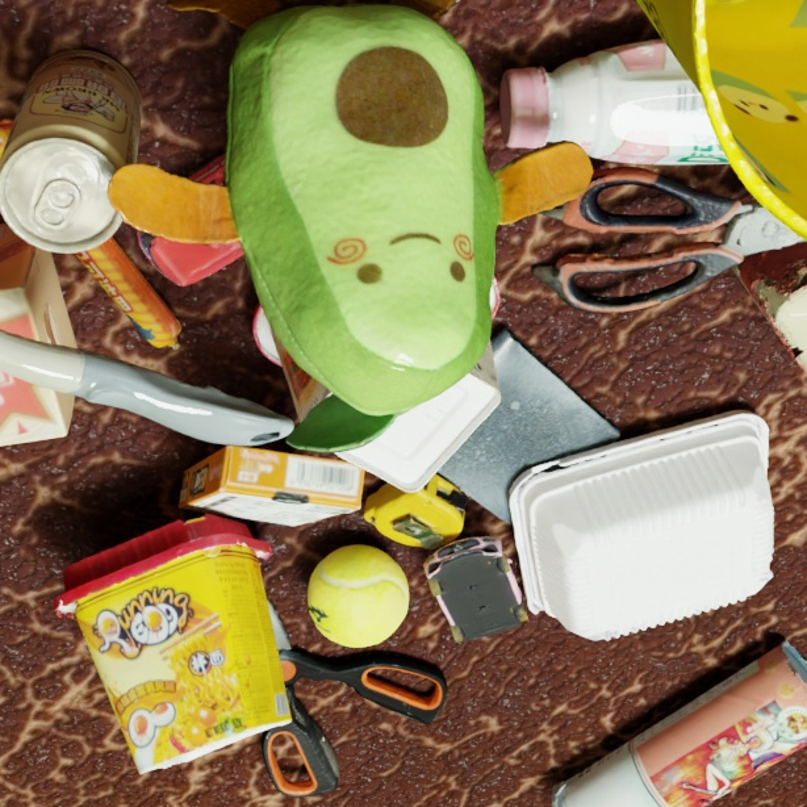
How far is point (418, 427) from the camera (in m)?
0.585
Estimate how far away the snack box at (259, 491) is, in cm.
68.1
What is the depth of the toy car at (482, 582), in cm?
79.3
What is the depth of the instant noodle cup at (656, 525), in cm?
77.7
